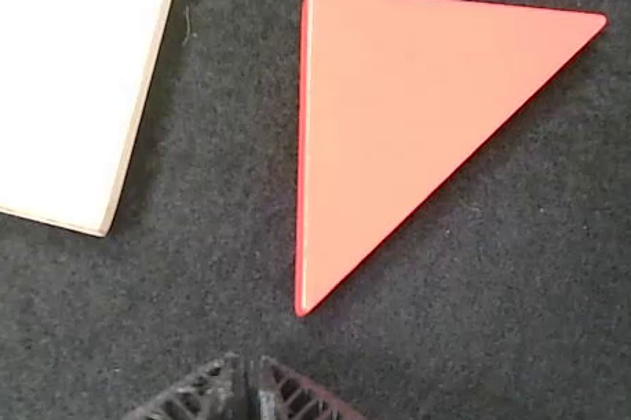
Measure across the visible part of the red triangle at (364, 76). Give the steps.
Real span ≈ 4.9 cm
Edge pixels: (301, 11), (455, 170)
Apparent span = √((455 - 301)² + (170 - 11)²) = 221 px
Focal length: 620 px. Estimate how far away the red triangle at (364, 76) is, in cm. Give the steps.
Depth = focal length · real span / apparent span = 620 · 4.9 / 221 = 13.7 cm
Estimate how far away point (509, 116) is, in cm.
14.2
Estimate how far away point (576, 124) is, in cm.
14.8
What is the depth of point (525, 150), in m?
0.146
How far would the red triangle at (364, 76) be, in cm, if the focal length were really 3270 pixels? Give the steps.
Depth = focal length · real span / apparent span = 3270 · 4.9 / 221 = 72.5 cm
